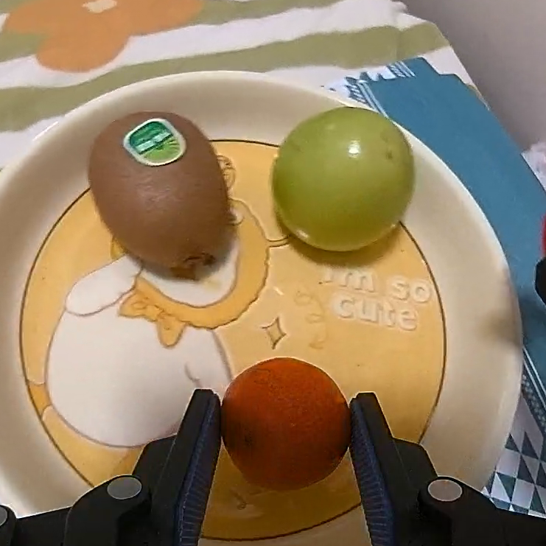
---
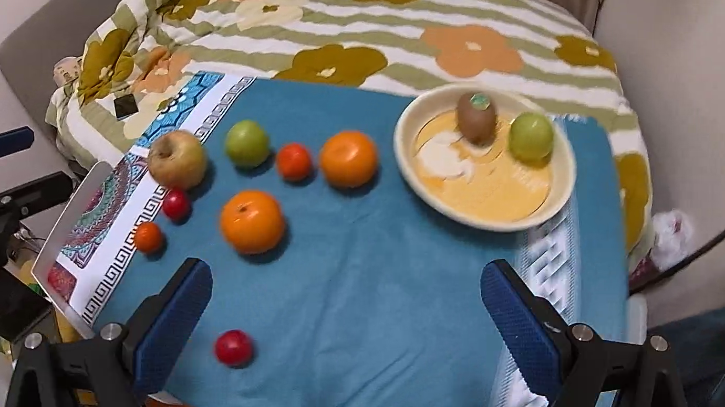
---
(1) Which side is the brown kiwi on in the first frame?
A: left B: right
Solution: A
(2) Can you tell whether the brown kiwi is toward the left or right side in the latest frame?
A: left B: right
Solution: B
